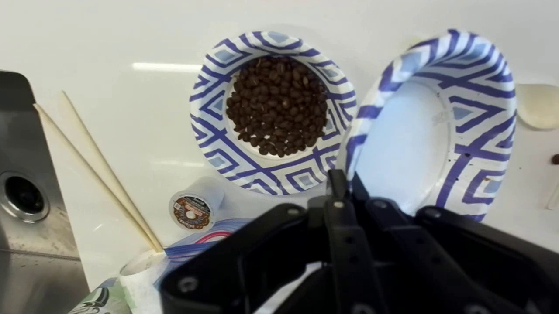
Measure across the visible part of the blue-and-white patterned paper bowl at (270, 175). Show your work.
Physical size ≈ 14.5 cm
Edges: (241, 186), (297, 38)
Size in the image = √((297 − 241)² + (186 − 38)²) = 158 px
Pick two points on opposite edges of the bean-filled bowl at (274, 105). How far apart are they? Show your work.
Physical size ≈ 14.5 cm
Edges: (241, 186), (297, 38)
Size in the image = √((297 − 241)² + (186 − 38)²) = 158 px
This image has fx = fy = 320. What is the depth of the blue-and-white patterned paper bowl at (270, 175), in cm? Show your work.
Distance = focal length × physical size ÷ size in the image = 320 × 14.5 ÷ 158 = 29.4 cm
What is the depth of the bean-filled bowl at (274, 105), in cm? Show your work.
Distance = focal length × physical size ÷ size in the image = 320 × 14.5 ÷ 158 = 29.4 cm
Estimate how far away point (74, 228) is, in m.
0.413
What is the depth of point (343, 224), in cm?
10.7
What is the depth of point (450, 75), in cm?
17.3
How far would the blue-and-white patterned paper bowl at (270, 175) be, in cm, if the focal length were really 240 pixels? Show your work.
Distance = focal length × physical size ÷ size in the image = 240 × 14.5 ÷ 158 = 22.0 cm
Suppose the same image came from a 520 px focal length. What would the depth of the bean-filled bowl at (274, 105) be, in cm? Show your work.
Distance = focal length × physical size ÷ size in the image = 520 × 14.5 ÷ 158 = 47.7 cm
